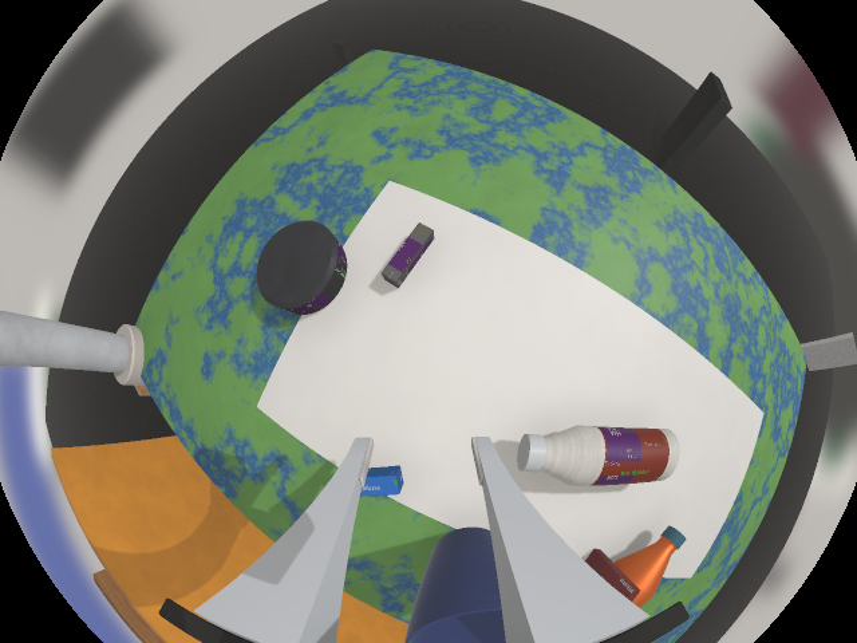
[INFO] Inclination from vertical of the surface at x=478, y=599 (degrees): 2
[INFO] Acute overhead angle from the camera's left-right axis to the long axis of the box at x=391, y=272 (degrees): 57
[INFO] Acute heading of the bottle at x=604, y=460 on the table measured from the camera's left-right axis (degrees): 10
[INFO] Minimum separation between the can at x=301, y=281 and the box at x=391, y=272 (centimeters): 3.7
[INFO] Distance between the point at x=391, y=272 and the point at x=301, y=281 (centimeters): 7.7
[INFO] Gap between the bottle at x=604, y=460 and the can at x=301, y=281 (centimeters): 19.9
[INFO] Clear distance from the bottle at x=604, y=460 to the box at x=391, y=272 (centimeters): 16.1
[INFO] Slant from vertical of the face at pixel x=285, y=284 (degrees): 90
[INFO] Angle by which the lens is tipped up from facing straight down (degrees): 11
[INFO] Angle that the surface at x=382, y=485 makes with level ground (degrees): 0
